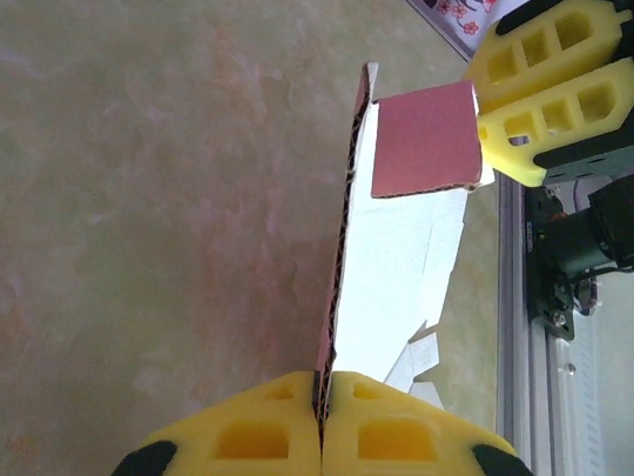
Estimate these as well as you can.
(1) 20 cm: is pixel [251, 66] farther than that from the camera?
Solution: Yes.
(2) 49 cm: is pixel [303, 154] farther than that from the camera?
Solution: No.
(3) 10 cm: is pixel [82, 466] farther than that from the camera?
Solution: Yes.
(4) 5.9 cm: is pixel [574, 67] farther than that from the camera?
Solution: Yes.
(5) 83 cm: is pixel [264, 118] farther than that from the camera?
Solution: No.
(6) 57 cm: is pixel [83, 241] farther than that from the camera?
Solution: No.
